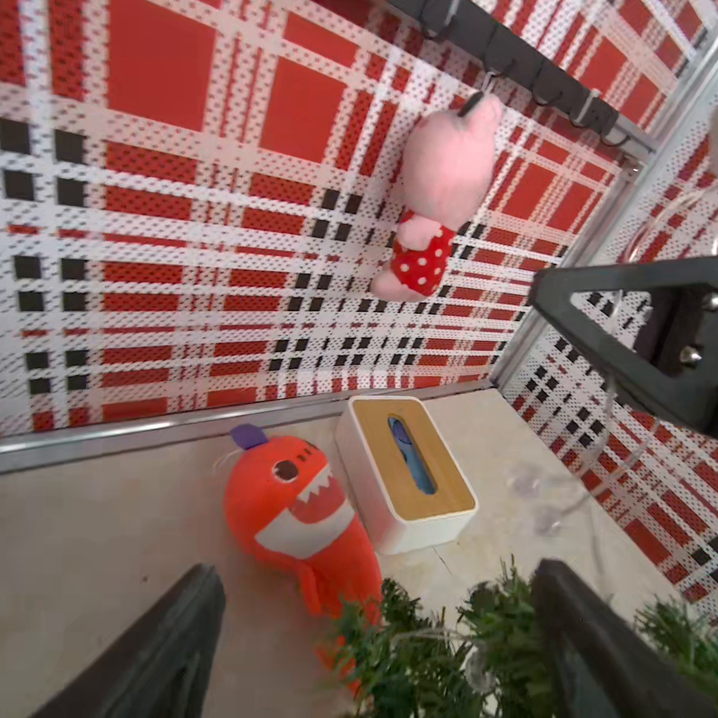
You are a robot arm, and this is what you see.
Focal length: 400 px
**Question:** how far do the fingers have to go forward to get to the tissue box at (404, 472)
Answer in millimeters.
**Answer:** 306 mm

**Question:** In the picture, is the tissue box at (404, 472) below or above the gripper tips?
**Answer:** above

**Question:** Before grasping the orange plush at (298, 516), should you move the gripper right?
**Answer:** no

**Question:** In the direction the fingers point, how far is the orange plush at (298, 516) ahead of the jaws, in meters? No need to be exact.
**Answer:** 0.19 m

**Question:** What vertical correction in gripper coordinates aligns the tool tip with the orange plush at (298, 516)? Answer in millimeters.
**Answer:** down by 190 mm

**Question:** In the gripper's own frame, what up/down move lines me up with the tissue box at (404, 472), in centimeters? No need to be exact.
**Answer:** down by 24 cm

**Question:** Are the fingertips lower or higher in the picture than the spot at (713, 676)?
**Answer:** higher

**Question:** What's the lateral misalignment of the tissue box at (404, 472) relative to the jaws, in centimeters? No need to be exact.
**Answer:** right by 3 cm

